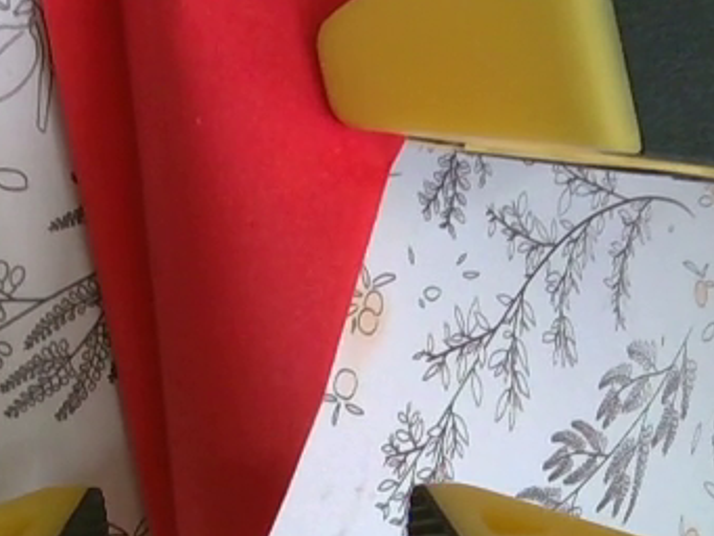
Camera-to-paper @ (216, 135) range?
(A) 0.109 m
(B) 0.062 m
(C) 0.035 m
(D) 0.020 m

(A) 0.109 m

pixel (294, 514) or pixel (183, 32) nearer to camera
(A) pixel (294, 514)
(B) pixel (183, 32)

(B) pixel (183, 32)

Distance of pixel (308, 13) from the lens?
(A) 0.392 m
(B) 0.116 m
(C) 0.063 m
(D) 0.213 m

(B) 0.116 m

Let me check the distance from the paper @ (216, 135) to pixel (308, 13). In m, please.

0.023 m.

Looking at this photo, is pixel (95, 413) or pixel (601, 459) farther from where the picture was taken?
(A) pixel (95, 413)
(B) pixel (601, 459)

(B) pixel (601, 459)

